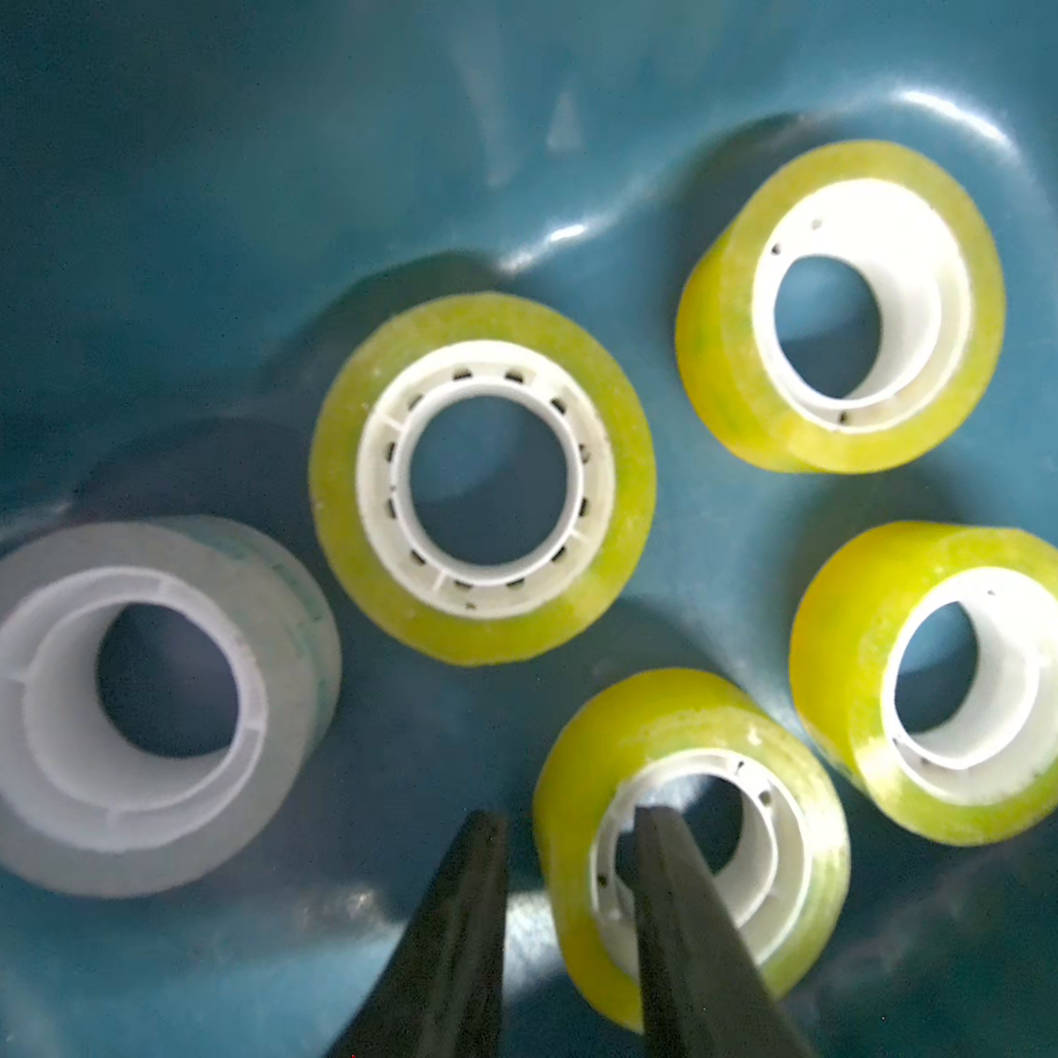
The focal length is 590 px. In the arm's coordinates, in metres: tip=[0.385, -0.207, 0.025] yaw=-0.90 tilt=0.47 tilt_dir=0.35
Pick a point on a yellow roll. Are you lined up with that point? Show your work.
Yellow roll: pixel (667, 706)
Spot straight below the gripper: (560, 847)
Gap right in the picture ≈ 0.017 m
Gap up in the picture ≈ 0.023 m
Picture right, in the arm's axes = (cos(yaw), sin(yaw)) = (cos(-0.90), sin(-0.90)) = (0.622, -0.783)
Picture up, in the arm's axes = (-sin(yaw), cos(yaw)) = (0.783, 0.622)
Move = gap right * picture right + gap up * picture up = 0.017 * (0.622, -0.783) + 0.023 * (0.783, 0.622) = (0.029, 0.001) m
Target = tip + move = (0.385, -0.207) + (0.029, 0.001) = (0.414, -0.206) m
Distance to move = sqrt(0.029^2 + 0.001^2) = 0.029 m
Lined up (within 0.02 m)? 0.029 >= 0.02, so no
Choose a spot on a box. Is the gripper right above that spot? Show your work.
Box: pixel (74, 274)
Spot straight below the gripper: (560, 847)
Gap right in the picture ≈ -0.066 m
Gap up in the picture ≈ 0.082 m
Picture right, in the arm's axes = (cos(yaw), sin(yaw)) = (cos(-0.90), sin(-0.90)) = (0.622, -0.783)
Picture up, in the arm's axes = (-sin(yaw), cos(yaw)) = (0.783, 0.622)
Move = gap right * picture right + gap up * picture up = -0.066 * (0.622, -0.783) + 0.082 * (0.783, 0.622) = (0.023, 0.103) m
Target = tip + move = (0.385, -0.207) + (0.023, 0.103) = (0.408, -0.104) m
Distance to move = sqrt(0.023^2 + 0.103^2) = 0.106 m
Lined up (within 0.02 m)? 0.106 >= 0.02, so no
